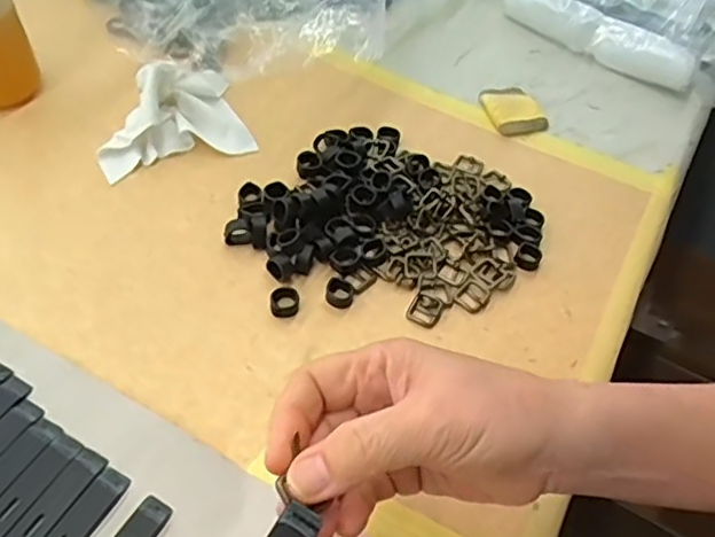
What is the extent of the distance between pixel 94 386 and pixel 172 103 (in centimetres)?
25.0

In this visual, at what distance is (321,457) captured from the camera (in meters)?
0.262

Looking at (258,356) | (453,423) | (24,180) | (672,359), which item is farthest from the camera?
(672,359)

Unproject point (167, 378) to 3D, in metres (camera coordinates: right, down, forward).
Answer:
(-0.108, 0.063, 0.384)

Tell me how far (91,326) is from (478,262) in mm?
252

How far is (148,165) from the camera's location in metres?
0.496

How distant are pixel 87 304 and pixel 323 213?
161 mm

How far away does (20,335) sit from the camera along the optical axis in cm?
38.7

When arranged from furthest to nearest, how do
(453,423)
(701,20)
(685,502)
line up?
1. (701,20)
2. (685,502)
3. (453,423)

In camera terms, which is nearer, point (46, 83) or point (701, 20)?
point (46, 83)

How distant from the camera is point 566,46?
2.211ft

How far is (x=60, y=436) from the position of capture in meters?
0.353

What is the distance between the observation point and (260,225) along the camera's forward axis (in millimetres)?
447

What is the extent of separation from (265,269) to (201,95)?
0.186 metres

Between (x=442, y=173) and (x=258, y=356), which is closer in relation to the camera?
(x=258, y=356)

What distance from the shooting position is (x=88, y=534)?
0.323m

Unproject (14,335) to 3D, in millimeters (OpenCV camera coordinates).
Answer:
(-198, 39, 388)

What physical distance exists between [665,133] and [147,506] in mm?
511

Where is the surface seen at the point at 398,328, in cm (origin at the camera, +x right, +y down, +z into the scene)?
(2.6, 3.8, 42.2)

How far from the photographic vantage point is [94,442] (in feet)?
1.161

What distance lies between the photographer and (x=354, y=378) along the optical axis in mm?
296

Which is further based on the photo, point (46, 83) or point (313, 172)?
point (46, 83)

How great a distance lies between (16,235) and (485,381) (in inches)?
12.96
